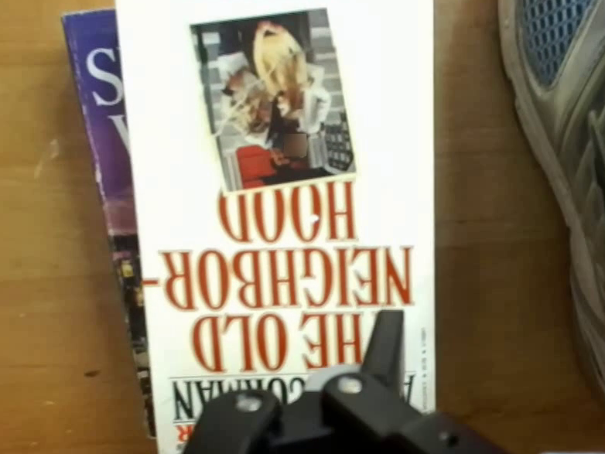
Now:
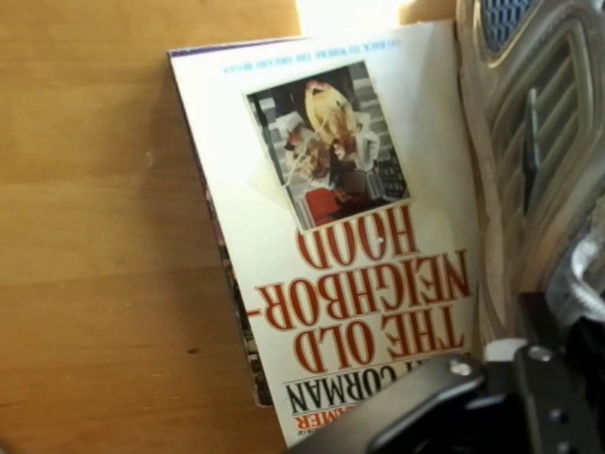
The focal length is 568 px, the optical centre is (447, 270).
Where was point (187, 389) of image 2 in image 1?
[83, 420]
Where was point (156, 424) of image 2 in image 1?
out of view
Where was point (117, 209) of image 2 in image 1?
[17, 203]
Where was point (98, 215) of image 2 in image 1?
out of view
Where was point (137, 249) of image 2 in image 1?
[35, 250]
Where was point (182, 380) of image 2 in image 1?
[78, 408]
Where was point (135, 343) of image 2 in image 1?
[26, 361]
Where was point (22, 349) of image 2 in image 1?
out of view
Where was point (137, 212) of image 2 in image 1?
[37, 207]
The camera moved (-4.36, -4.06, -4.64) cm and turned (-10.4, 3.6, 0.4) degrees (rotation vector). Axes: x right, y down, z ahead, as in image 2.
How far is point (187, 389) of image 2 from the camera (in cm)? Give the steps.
Match in image 1: (83, 420)
Lens distortion: small
Corrected for the turn = (83, 420) rotated by (10.4, -3.6, -0.4) degrees = (44, 320)
Parallax in x = 44 − 187 = -143 px
Pixels from centre = 44 − 447 = -403 px
Depth = (focal length × move right − pixels from centre × move ahead) ÷ parallax = (568 × (-4.36) − (-403) × (-4.64)) ÷ (-143) = (-2476.48 − 1869.92) ÷ (-143) = -4346.4 ÷ (-143) = 30.4 cm
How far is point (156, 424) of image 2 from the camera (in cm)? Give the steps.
Match in image 1: out of view, so can't triangulate
Depth by eye ≈ 30.9 cm
